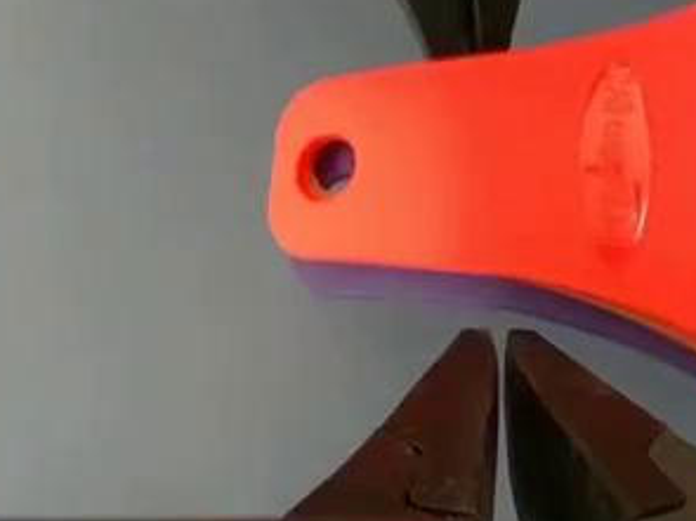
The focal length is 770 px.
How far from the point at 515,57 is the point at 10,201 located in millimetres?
125

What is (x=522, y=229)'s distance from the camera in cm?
10.0

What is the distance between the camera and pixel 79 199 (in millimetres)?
177

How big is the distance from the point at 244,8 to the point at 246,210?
47mm

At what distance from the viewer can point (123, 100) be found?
17.8 cm

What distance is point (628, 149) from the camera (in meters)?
0.097

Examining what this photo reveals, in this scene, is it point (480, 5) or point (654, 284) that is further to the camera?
point (480, 5)

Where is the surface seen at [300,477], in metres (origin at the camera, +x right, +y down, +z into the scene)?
(-0.009, 0.044, 0.159)

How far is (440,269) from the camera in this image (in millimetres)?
104

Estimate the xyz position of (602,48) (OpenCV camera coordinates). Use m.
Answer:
(0.035, -0.029, 0.101)

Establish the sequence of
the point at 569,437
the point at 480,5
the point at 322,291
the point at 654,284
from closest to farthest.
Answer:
the point at 569,437 < the point at 654,284 < the point at 480,5 < the point at 322,291

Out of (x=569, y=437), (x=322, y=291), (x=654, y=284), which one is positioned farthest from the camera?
(x=322, y=291)

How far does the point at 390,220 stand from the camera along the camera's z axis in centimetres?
10.9

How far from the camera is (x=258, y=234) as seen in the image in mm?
168

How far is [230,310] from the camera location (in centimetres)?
16.7

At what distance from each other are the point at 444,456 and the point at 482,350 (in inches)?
1.13

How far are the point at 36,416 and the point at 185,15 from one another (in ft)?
0.310

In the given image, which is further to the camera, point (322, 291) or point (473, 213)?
point (322, 291)

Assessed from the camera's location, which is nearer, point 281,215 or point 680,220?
point 680,220

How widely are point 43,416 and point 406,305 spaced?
82 millimetres

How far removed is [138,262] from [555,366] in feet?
0.360

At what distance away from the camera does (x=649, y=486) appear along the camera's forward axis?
60mm

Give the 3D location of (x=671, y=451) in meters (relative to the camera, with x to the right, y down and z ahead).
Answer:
(0.029, 0.017, 0.066)
